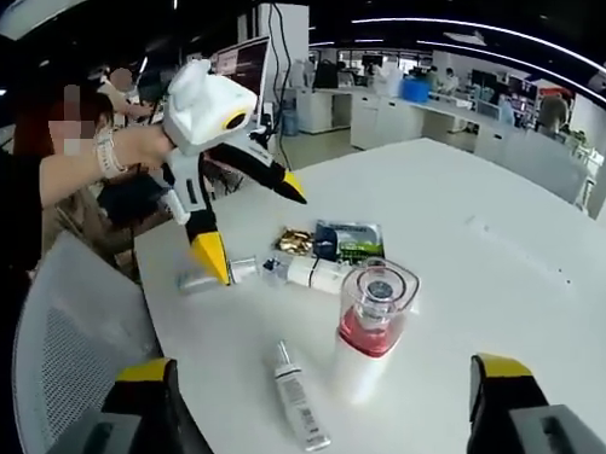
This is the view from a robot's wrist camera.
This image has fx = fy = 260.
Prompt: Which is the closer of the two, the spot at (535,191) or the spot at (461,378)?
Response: The spot at (461,378)

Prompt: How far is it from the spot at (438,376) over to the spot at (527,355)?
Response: ~0.146 m

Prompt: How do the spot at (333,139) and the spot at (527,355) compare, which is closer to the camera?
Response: The spot at (527,355)

